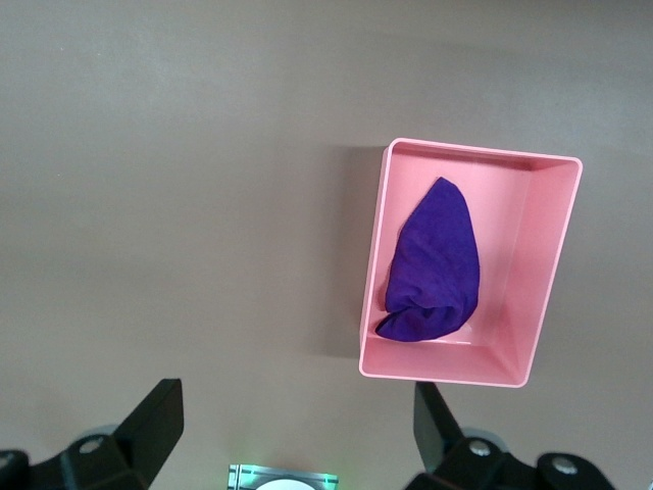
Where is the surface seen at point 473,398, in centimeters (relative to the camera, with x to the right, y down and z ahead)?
(24.8, 26.1, 67.3)

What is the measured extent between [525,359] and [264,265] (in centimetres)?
40.1

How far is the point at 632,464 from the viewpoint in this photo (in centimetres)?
71.2

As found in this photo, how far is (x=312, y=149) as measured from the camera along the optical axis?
56.4 centimetres

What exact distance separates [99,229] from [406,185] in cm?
46.2

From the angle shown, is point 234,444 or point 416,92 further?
point 234,444

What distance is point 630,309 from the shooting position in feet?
2.082

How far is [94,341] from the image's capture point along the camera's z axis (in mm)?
634

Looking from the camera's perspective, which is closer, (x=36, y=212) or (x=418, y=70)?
(x=418, y=70)

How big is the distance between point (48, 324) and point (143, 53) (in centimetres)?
44.3

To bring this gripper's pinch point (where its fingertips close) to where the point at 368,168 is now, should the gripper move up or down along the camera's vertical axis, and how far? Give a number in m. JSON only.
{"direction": "up", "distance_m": 0.172}

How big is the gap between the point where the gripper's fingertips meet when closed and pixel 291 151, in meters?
0.447

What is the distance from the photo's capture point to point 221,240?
1.950 ft

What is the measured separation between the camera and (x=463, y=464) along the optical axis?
9.8 cm

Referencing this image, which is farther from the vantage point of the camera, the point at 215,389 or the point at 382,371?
the point at 215,389

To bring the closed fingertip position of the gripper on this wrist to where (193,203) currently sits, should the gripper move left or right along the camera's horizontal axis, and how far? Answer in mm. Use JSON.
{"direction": "left", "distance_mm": 189}

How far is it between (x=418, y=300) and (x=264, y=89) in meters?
0.375

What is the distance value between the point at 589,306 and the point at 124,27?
31.57 inches

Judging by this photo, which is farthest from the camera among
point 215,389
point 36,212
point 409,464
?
point 409,464

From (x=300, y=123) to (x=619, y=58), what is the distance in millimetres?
449

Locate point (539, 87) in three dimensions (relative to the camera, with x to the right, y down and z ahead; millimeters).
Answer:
(294, -223, 547)

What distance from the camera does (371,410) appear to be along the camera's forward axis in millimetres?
676

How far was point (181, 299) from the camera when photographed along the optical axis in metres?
0.618

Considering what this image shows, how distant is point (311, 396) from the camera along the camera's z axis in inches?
26.24

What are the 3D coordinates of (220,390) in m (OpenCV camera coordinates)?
(-0.182, 0.242, 0.661)

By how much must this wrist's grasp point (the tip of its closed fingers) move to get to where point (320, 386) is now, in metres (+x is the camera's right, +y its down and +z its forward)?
(-0.003, 0.175, 0.498)

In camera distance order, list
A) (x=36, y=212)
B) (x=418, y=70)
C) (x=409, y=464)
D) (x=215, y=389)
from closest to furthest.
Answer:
(x=418, y=70) < (x=36, y=212) < (x=215, y=389) < (x=409, y=464)
